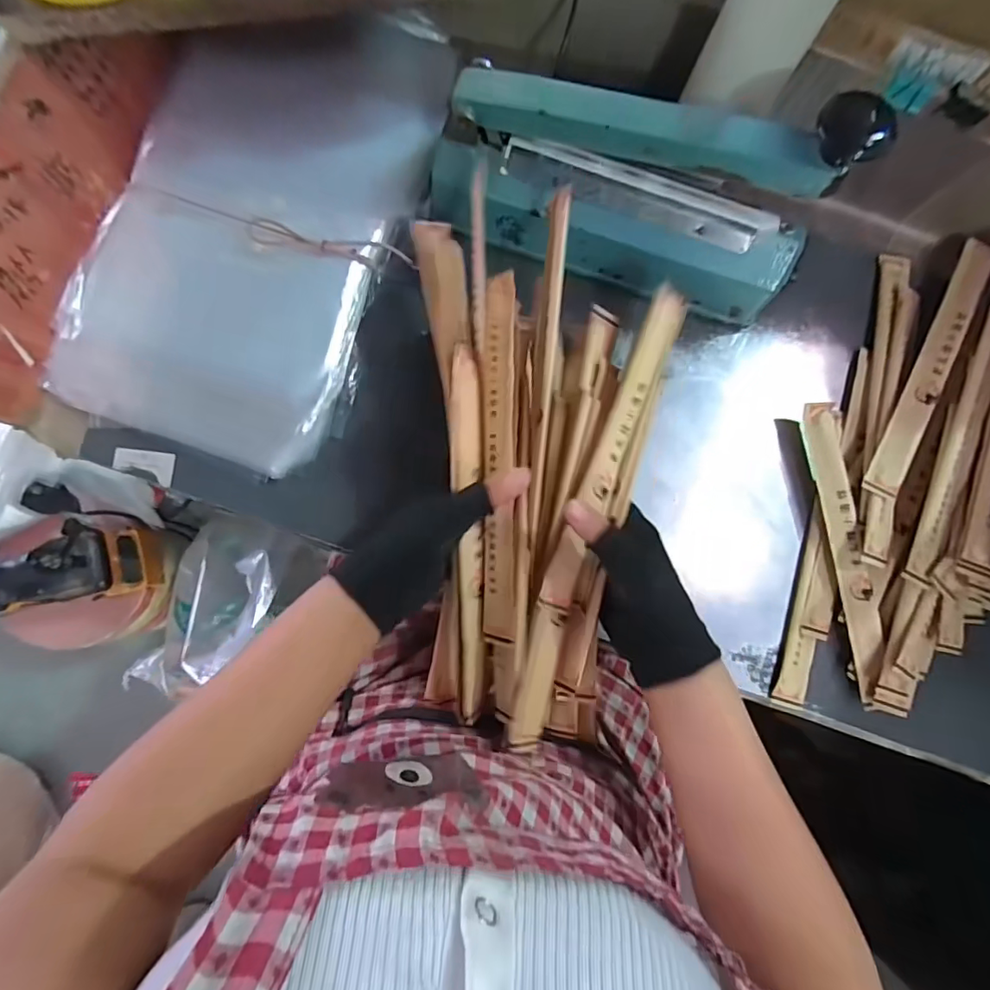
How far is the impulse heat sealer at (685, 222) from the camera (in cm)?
38.4
